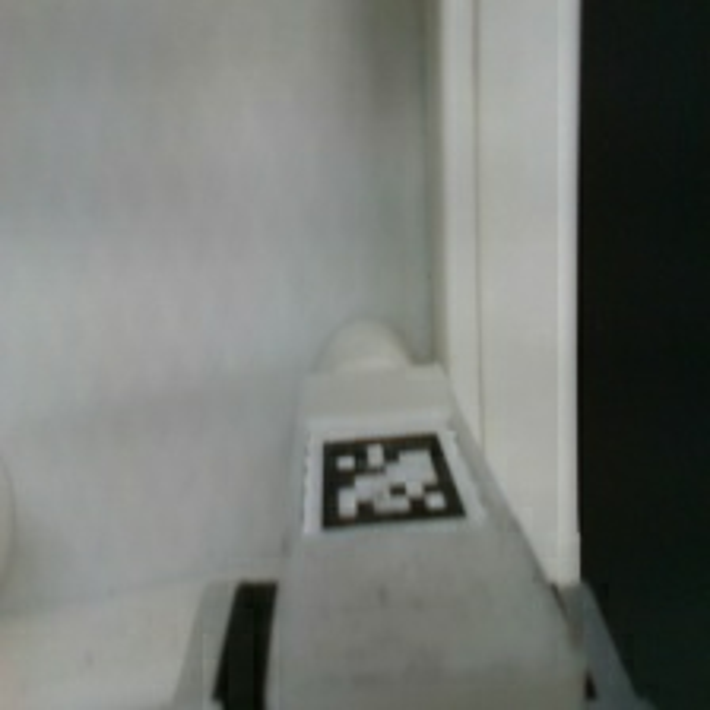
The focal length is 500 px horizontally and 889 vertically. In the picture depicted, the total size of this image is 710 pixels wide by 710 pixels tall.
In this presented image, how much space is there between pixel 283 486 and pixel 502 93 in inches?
3.15

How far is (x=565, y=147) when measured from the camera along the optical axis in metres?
0.10

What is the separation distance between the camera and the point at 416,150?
12.7 cm

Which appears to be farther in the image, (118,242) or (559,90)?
(118,242)

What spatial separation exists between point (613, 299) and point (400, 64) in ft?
0.22

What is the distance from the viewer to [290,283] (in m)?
0.13

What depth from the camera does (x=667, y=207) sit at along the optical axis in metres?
0.13

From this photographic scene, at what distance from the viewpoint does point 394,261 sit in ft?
0.43

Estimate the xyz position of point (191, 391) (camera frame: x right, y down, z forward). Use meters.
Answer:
(-0.045, 0.006, 0.134)

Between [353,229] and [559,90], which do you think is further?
[353,229]

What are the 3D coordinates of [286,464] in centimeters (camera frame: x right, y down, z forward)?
(-2.0, 1.8, 13.7)

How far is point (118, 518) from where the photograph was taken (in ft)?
0.46

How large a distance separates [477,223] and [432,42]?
0.03 m

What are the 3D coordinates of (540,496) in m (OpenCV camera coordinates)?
(0.040, 0.018, 0.111)

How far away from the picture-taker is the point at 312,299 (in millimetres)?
132

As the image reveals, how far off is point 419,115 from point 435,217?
0.061 ft

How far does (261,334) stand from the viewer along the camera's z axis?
0.435 feet

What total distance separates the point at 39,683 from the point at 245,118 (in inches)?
3.66

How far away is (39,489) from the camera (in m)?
0.14

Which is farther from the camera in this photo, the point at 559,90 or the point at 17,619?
the point at 17,619
